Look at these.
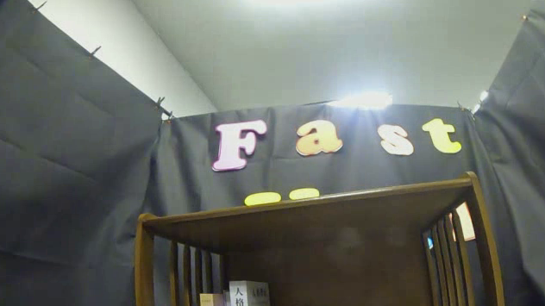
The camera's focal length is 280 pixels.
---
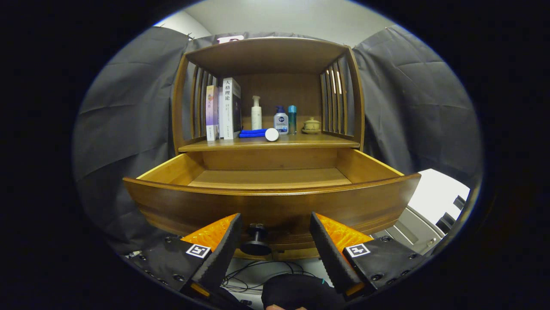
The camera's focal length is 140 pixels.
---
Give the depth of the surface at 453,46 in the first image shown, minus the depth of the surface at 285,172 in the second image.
1.65m.
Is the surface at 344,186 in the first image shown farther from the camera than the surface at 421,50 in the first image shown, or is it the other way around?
The surface at 421,50 in the first image shown.
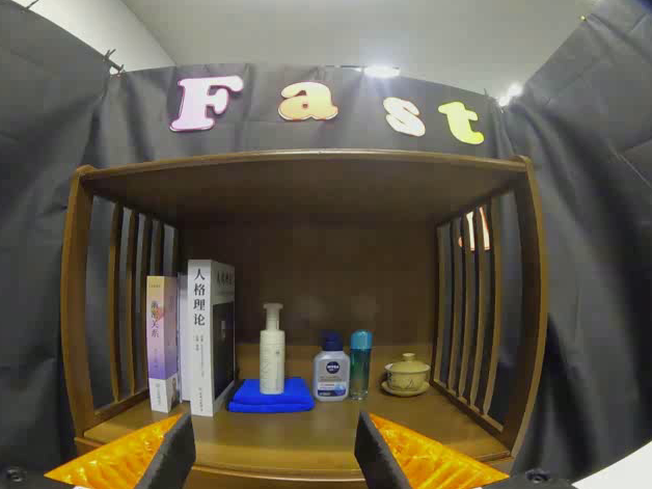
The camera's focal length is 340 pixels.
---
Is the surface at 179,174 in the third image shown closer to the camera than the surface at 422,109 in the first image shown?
Yes.
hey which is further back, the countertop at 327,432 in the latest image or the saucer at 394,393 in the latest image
The saucer.
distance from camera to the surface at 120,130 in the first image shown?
About 1.28m.
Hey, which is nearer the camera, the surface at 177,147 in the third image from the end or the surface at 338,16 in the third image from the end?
The surface at 177,147 in the third image from the end.
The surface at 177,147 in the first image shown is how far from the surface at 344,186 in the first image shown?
About 0.90m.
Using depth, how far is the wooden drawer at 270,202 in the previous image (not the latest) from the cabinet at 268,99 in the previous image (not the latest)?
About 0.63m.
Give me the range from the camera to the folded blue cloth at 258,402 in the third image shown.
About 0.46m.
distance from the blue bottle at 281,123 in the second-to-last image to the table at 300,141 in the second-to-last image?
About 0.22m.
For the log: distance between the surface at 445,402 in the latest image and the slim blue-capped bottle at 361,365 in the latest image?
About 0.17m.
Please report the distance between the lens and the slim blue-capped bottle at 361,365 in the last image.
About 0.54m.
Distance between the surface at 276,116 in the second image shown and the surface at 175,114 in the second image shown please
About 0.39m.
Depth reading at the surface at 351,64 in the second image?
About 0.30m.
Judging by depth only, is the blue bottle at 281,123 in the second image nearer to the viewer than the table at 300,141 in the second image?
No.
